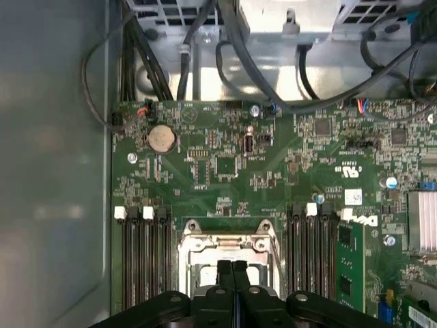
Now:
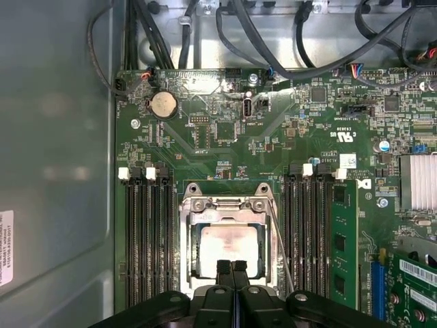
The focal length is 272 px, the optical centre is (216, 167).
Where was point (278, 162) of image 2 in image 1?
[281, 198]
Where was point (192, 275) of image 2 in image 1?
hidden
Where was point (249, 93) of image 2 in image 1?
[250, 128]
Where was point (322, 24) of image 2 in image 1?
[326, 52]
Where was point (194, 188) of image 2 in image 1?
[193, 225]
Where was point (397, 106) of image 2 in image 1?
[404, 139]
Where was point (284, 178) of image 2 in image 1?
[287, 214]
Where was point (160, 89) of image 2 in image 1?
[158, 122]
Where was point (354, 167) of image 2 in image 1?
[360, 203]
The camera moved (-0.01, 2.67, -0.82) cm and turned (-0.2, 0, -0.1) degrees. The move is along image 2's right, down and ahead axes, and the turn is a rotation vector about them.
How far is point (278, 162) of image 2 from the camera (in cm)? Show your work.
In image 1: (281, 198)
Lens distortion: small
Without the rotation = (281, 198) rotated by (0.2, 0, 0.1) degrees = (281, 197)
Shift in y = 197 - 162 = 35 px
Pixels from centre = 197 - 167 = 30 px
Depth = (focal length * move down - pixels from centre * move ahead) / shift = (272 * 2.67 - 30 * (-0.82)) / 35 = (726.24 - (-24.6)) / 35 = 750.84 / 35 = 21.5 cm
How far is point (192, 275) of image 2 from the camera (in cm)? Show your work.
In image 1: hidden, so can't triangulate
Estimated depth ~ 20.7 cm
